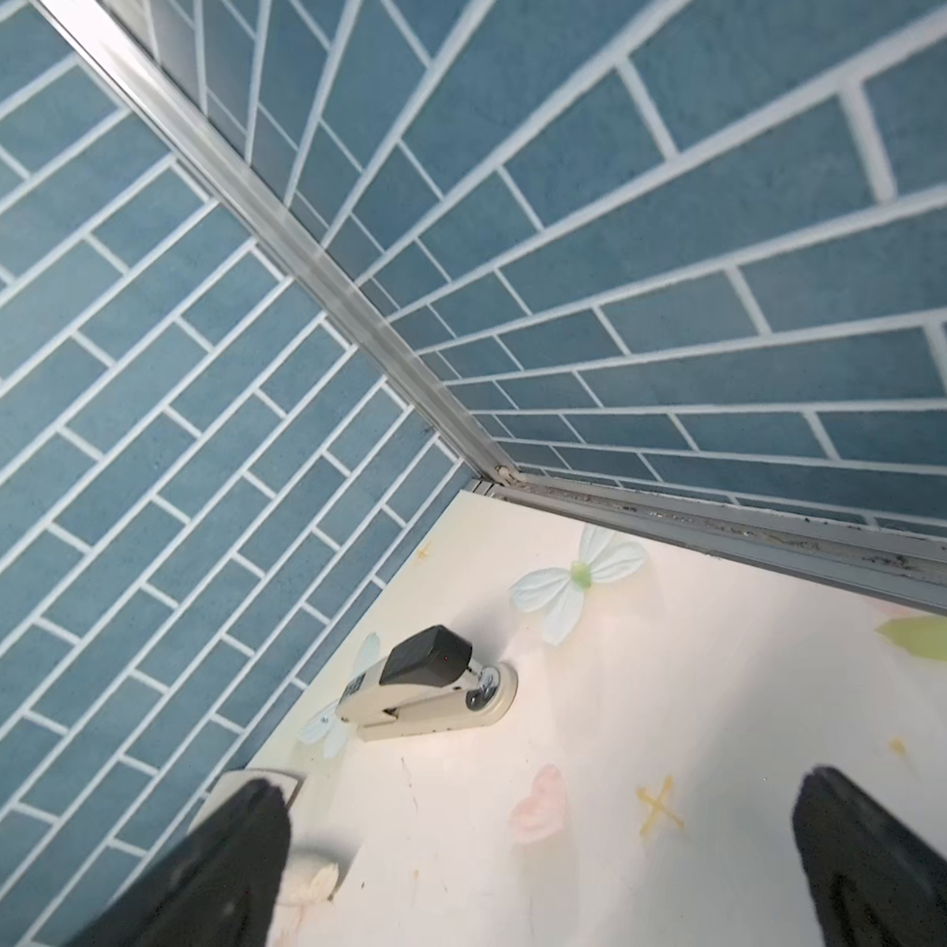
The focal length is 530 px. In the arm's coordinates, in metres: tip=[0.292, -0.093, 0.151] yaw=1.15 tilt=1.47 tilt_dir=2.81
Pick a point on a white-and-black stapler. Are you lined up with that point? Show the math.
White-and-black stapler: pixel (426, 688)
Going straight down, the gripper lands: below the image
Error right in the image: about -0.175 m
Error up in the image: about 0.163 m
Image right, in the arm's axes = (cos(yaw), sin(yaw)) = (cos(1.15), sin(1.15)) = (0.408, 0.913)
Image up, in the arm's axes = (-sin(yaw), cos(yaw)) = (-0.913, 0.408)
Move = error right * image right + error up * image up = -0.175 * (0.408, 0.913) + 0.163 * (-0.913, 0.408) = (-0.220, -0.093) m
Goal = tip + move = (0.292, -0.093) + (-0.220, -0.093) = (0.072, -0.186) m
Distance to move = sqrt((-0.220)^2 + (-0.093)^2) = 0.239 m
Lined up (within 0.02 m)? 0.239 >= 0.02, so no
